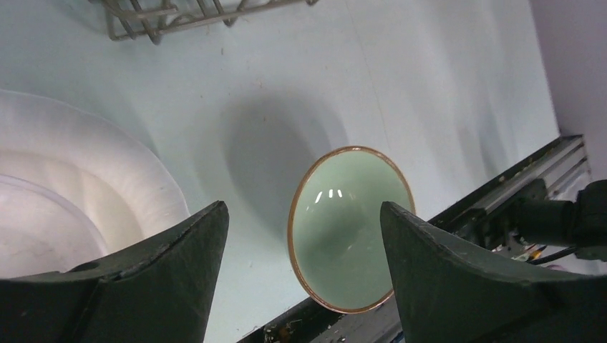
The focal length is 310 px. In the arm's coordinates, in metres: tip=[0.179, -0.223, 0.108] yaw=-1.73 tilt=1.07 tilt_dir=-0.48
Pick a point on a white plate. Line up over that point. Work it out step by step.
White plate: at (68, 151)
Where the gripper would land: (232, 206)
Offset right in the image ≈ -0.101 m
Offset up in the image ≈ 0.030 m
Image right, in the arm's axes = (cos(yaw), sin(yaw)) = (cos(-1.73), sin(-1.73)) = (-0.159, -0.987)
Image up, in the arm's axes = (-sin(yaw), cos(yaw)) = (0.987, -0.159)
Move = offset right × image right + offset up × image up = -0.101 × (-0.159, -0.987) + 0.030 × (0.987, -0.159) = (0.046, 0.095) m
Goal = tip + move = (0.179, -0.223) + (0.046, 0.095) = (0.225, -0.128) m
Length of the move = √(0.046² + 0.095²) = 0.106 m
Lined up before the move (within 0.02 m)? 0.106 ≥ 0.02, so no
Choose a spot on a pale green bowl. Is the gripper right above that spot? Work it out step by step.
Pale green bowl: at (353, 180)
Where the gripper would land: (232, 206)
Offset right in the image ≈ 0.092 m
Offset up in the image ≈ 0.022 m
Image right, in the arm's axes = (cos(yaw), sin(yaw)) = (cos(-1.73), sin(-1.73)) = (-0.159, -0.987)
Image up, in the arm's axes = (-sin(yaw), cos(yaw)) = (0.987, -0.159)
Move = offset right × image right + offset up × image up = 0.092 × (-0.159, -0.987) + 0.022 × (0.987, -0.159) = (0.007, -0.094) m
Goal = tip + move = (0.179, -0.223) + (0.007, -0.094) = (0.186, -0.317) m
Length of the move = √(0.007² + (-0.094)²) = 0.094 m
Lined up (within 0.02 m)? 0.094 ≥ 0.02, so no
